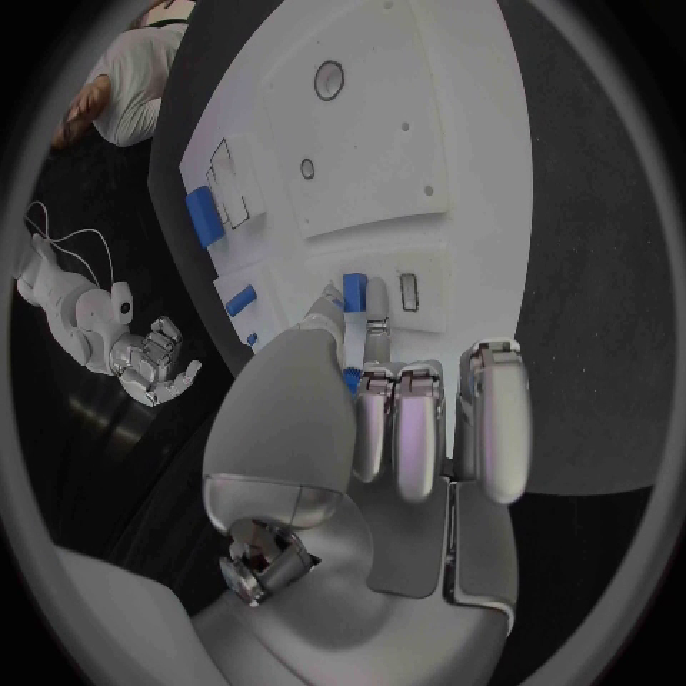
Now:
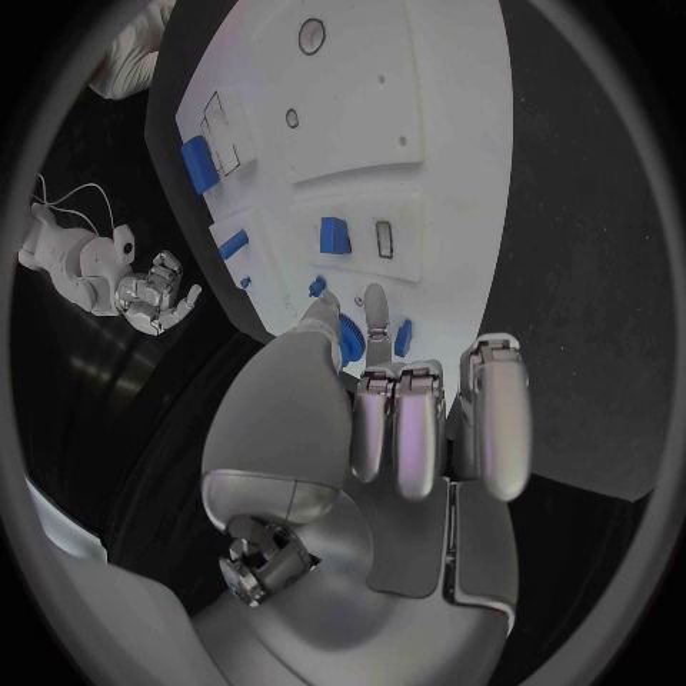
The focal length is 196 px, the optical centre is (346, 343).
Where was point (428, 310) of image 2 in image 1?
[453, 360]
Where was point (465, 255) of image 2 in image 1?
[491, 300]
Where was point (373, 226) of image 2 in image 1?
[397, 279]
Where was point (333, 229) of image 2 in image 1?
[353, 284]
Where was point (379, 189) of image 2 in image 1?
[402, 241]
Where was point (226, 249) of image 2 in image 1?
[232, 306]
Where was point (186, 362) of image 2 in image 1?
[187, 416]
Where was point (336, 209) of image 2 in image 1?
[356, 263]
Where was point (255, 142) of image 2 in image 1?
[265, 193]
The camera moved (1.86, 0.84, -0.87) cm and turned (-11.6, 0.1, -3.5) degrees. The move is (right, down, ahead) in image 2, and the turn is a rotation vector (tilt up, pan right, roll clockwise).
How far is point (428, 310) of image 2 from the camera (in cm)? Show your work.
In image 1: (453, 360)
Lens distortion: too large to triangulate
Estimated depth ≈ 15.3 cm
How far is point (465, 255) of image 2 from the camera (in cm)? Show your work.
In image 1: (491, 300)
Lens distortion: too large to triangulate
Estimated depth ≈ 10.8 cm
